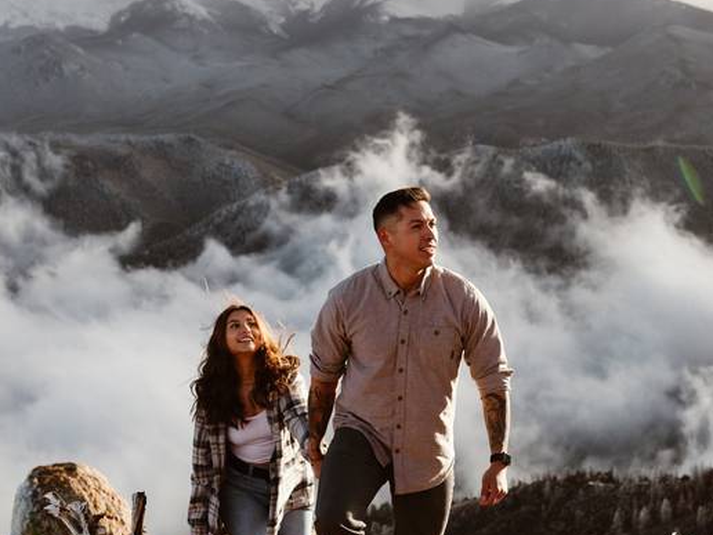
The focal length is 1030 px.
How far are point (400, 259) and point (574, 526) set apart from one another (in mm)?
58262

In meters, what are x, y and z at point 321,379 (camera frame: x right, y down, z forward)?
(-0.14, 0.45, 4.15)

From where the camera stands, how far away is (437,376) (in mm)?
3956

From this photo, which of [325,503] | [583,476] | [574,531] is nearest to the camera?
[325,503]

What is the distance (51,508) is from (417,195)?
1958mm

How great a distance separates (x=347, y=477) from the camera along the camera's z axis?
12.8 ft

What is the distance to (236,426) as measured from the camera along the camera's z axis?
4288 mm

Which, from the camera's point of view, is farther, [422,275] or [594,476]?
[594,476]

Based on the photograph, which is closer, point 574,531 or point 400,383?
point 400,383

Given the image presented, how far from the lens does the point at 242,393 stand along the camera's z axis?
4278 mm

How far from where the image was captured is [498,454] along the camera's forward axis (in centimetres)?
394

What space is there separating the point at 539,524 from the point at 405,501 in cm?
5935

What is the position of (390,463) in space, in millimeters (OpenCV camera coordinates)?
(131, 764, 3985)

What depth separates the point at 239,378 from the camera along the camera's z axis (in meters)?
4.30

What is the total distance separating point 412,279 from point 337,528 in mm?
994

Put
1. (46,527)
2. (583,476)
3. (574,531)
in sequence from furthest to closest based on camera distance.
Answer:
(583,476) → (574,531) → (46,527)

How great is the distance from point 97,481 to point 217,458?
10.4 feet

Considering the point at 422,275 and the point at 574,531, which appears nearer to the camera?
the point at 422,275

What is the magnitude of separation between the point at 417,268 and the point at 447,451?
0.72 metres

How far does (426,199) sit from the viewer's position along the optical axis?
13.2 ft

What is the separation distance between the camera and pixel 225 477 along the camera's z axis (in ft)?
14.2

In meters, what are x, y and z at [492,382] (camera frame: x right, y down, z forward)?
(0.52, 0.44, 3.98)

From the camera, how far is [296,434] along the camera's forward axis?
13.6ft
